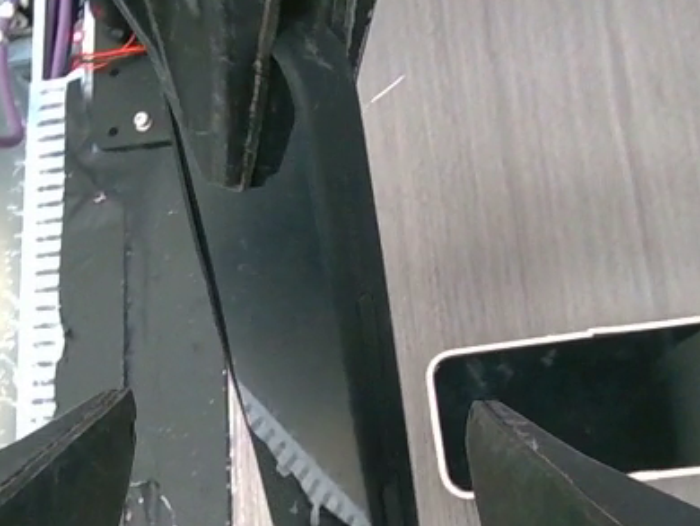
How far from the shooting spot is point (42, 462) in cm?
9.6

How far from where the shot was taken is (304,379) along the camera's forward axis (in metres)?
0.146

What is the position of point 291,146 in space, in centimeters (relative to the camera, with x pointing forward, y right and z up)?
(12.2, -1.0, 2.0)

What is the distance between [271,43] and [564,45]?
0.336 metres

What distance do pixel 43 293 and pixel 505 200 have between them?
10.72 inches

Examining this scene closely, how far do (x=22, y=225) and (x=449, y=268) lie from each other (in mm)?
260

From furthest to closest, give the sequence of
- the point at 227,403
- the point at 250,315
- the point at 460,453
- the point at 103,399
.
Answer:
the point at 227,403
the point at 460,453
the point at 250,315
the point at 103,399

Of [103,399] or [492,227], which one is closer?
[103,399]

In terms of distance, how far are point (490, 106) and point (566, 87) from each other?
0.042 metres

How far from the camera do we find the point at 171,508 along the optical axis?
365mm

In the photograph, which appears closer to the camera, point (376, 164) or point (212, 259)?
point (212, 259)

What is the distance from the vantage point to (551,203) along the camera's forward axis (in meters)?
0.388

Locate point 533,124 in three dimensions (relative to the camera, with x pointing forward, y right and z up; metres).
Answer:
(0.401, 0.101, 0.075)

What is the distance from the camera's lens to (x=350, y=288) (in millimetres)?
124

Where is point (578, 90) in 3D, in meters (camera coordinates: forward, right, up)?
(0.403, 0.125, 0.094)

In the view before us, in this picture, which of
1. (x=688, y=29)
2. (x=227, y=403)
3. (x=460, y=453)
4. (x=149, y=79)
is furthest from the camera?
(x=149, y=79)

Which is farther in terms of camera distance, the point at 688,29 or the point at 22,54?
the point at 22,54

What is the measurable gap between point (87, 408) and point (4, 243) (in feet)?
1.123

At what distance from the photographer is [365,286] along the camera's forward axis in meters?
0.125

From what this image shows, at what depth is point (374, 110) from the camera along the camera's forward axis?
1.369 feet

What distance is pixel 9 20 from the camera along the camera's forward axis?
0.466m

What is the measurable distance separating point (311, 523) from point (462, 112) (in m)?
0.291

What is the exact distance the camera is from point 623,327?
1.168 feet
